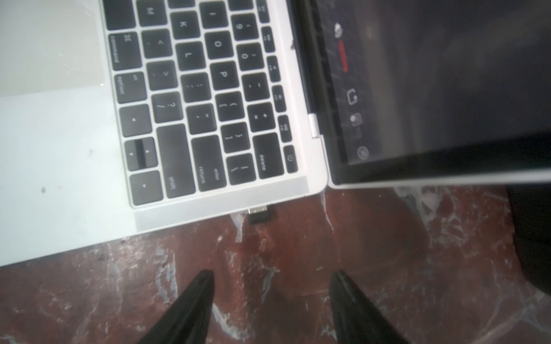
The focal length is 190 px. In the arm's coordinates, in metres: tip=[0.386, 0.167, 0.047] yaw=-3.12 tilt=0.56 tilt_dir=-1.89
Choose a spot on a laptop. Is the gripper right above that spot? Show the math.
Laptop: pixel (180, 111)
Going straight down, the gripper lands at: (261, 253)
Gap right in the picture: about -0.051 m
Gap up in the picture: about 0.084 m
Picture right, in the arm's axes = (cos(yaw), sin(yaw)) = (cos(-3.12), sin(-3.12)) = (-1.000, -0.022)
Picture up, in the arm's axes = (-sin(yaw), cos(yaw)) = (0.022, -1.000)
Move = gap right * picture right + gap up * picture up = -0.051 * (-1.000, -0.022) + 0.084 * (0.022, -1.000) = (0.053, -0.083) m
Goal = tip + move = (0.386, 0.167) + (0.053, -0.083) = (0.439, 0.084) m
Distance to move = sqrt(0.053^2 + (-0.083)^2) = 0.098 m
Lined up (within 0.02 m)? 0.098 >= 0.02, so no
